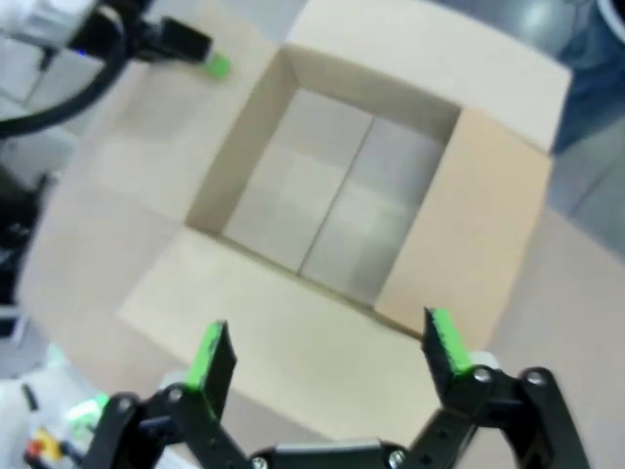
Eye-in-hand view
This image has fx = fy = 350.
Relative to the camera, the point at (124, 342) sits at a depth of 0.48 m.
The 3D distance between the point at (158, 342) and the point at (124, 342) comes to 0.24 m.
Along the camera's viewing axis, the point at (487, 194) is 0.32 m out.
